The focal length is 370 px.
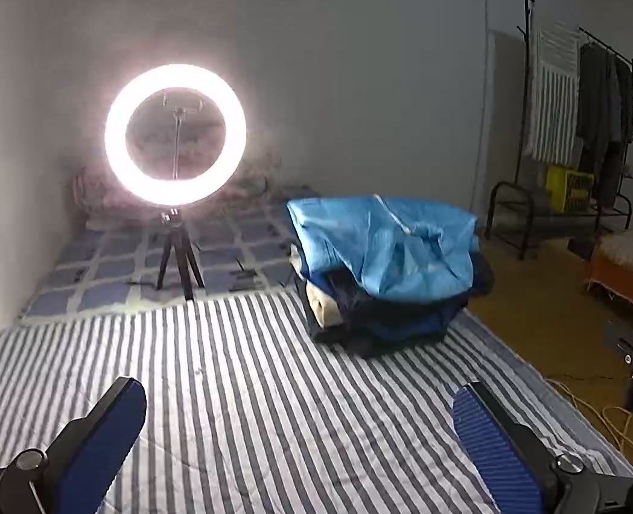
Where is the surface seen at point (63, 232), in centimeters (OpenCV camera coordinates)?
(-85.8, -9.6, 105.7)

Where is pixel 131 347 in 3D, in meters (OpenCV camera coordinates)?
(-0.331, 0.161, 0.597)

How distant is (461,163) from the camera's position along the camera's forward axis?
2.283m

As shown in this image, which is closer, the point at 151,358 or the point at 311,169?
the point at 151,358

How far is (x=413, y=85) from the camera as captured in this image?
77.23 inches

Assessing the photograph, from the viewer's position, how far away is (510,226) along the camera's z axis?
7.860 ft

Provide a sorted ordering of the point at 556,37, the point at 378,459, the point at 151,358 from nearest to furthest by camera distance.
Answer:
the point at 378,459 → the point at 151,358 → the point at 556,37

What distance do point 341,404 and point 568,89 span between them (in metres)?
2.418

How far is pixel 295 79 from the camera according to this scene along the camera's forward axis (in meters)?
1.747

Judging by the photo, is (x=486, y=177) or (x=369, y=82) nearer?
(x=369, y=82)

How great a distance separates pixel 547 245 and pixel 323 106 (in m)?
1.658

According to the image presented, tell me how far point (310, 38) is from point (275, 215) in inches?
40.31

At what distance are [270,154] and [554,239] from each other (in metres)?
1.959

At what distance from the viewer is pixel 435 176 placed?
2.257 metres

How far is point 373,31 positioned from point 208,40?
878 mm

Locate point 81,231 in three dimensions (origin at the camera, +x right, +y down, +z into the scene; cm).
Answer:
(-89.5, -11.1, 122.6)

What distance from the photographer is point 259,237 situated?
1130 millimetres

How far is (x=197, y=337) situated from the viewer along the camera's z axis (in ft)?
2.111

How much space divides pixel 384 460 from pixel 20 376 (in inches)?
24.50

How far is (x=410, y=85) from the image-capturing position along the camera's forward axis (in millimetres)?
1953

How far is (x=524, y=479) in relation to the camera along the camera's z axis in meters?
0.070

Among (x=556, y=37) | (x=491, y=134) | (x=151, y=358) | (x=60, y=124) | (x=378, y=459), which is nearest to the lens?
(x=378, y=459)

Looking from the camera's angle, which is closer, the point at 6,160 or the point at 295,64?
the point at 6,160
